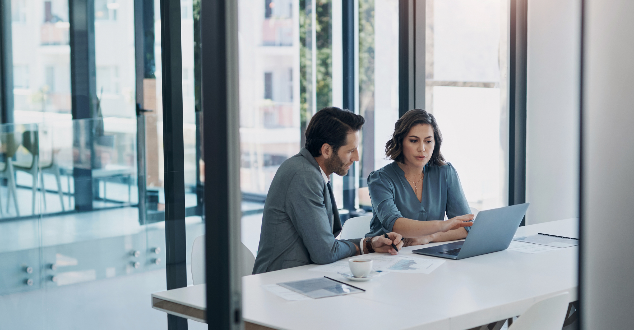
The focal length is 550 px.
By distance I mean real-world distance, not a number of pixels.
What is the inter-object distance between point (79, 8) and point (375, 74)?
2185 mm

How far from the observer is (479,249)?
2.42 metres

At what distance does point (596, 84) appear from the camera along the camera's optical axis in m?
0.70

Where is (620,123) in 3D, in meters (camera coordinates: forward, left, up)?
(0.68, -0.37, 0.05)

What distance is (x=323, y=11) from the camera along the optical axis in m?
3.94

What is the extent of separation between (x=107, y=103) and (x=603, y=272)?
2.55 metres

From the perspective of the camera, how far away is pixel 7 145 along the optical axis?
8.50 ft

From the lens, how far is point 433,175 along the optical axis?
3027 millimetres

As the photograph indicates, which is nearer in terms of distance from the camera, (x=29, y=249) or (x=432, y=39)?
(x=29, y=249)

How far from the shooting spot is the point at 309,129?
8.63 ft

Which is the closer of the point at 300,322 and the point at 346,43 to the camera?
the point at 300,322

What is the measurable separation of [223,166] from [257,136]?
2.74 m

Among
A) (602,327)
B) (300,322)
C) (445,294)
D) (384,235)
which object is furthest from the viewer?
(384,235)

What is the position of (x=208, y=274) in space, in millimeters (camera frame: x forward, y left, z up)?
(1048, 205, -207)

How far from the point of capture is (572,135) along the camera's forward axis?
4.39 metres

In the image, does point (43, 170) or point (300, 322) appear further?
point (43, 170)

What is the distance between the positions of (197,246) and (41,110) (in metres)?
1.01

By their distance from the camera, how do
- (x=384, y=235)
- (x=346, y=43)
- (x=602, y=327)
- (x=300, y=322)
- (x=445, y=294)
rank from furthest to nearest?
(x=346, y=43) > (x=384, y=235) > (x=445, y=294) > (x=300, y=322) > (x=602, y=327)

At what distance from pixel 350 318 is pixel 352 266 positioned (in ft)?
1.37

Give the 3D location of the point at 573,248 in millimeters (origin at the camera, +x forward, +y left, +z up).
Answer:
(2557, -1181, -385)

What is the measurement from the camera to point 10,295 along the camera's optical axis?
8.44 ft

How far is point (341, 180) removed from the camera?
4.18 m

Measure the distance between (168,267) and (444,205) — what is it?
5.03 feet
